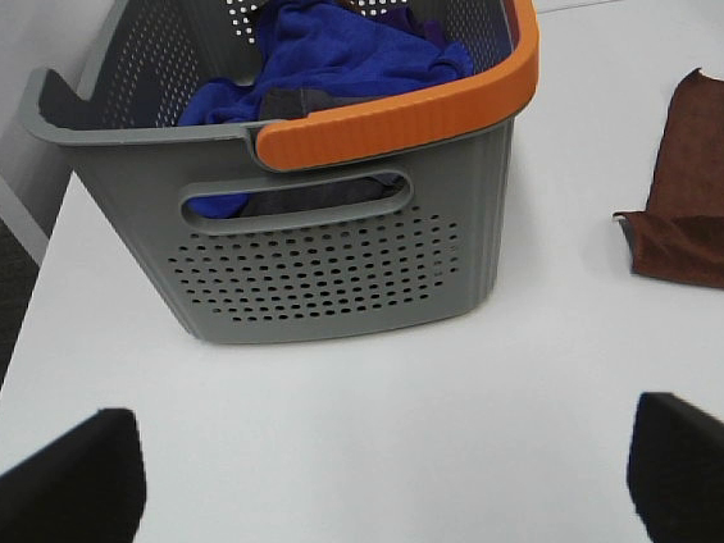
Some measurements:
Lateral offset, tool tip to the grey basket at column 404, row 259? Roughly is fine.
2 cm to the right

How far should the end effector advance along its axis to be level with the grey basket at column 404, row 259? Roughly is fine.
26 cm

